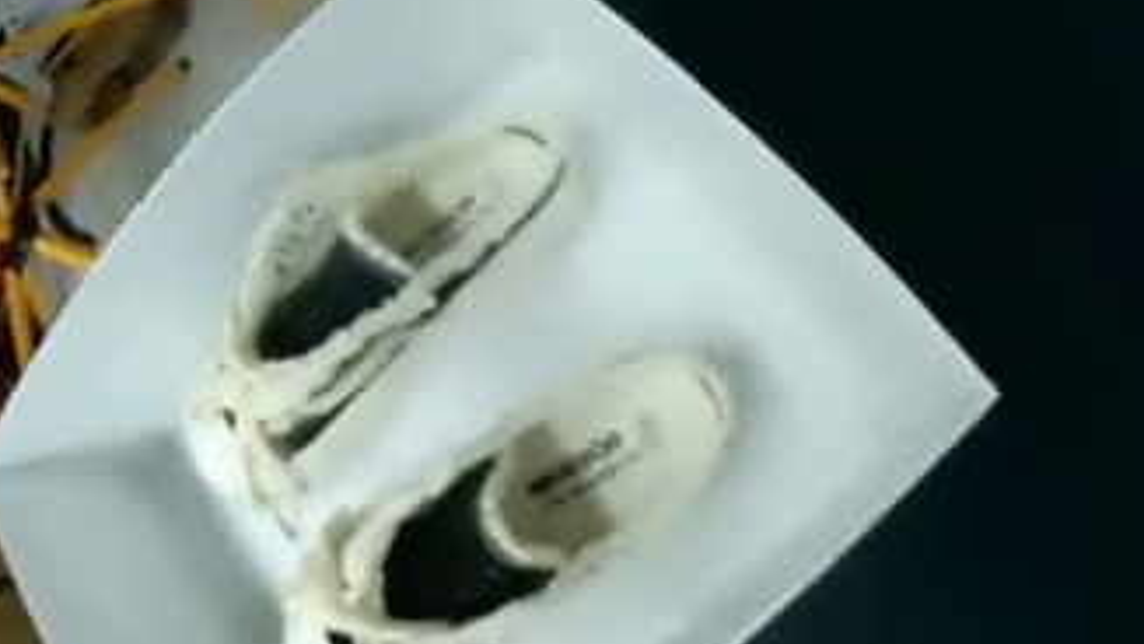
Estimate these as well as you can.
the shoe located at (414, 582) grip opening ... 0.070 m
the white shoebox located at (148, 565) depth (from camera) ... 0.377 m
